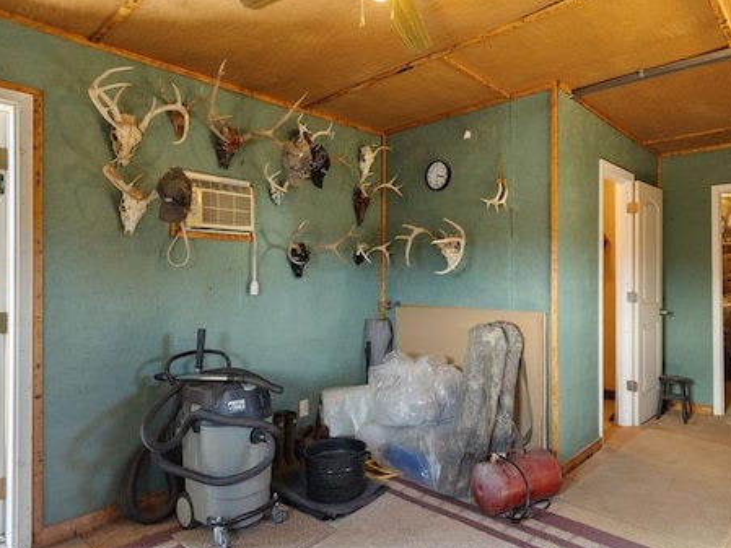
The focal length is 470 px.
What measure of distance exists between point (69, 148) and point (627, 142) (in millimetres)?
4180

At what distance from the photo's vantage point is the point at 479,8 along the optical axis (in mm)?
2269

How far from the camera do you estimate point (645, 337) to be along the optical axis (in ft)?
13.5

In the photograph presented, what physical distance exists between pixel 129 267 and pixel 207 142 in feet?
3.08

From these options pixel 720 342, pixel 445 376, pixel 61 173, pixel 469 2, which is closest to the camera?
pixel 469 2

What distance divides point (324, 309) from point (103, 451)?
167cm

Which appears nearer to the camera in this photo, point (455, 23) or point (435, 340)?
point (455, 23)

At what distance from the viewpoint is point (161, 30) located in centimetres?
268

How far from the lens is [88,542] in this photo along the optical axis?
2583 mm

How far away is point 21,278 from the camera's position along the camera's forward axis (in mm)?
2538

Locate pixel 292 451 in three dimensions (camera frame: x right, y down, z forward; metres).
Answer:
(-0.49, 1.24, 3.37)

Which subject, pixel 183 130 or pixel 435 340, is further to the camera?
pixel 435 340

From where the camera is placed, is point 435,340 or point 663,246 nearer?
point 435,340

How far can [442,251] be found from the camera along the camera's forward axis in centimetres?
374

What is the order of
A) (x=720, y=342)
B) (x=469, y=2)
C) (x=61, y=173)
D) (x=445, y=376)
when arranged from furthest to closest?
(x=720, y=342)
(x=445, y=376)
(x=61, y=173)
(x=469, y=2)

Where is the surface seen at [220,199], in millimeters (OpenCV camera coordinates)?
(-912, -480, 3255)

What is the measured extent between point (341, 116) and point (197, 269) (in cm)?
168

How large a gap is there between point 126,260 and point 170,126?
2.81 feet

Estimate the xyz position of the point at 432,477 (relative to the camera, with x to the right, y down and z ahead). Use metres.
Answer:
(0.43, 1.28, 2.89)

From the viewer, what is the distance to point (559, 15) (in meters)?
2.30

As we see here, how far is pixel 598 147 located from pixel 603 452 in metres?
2.41

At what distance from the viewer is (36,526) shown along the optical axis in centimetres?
255

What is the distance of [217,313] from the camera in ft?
10.6
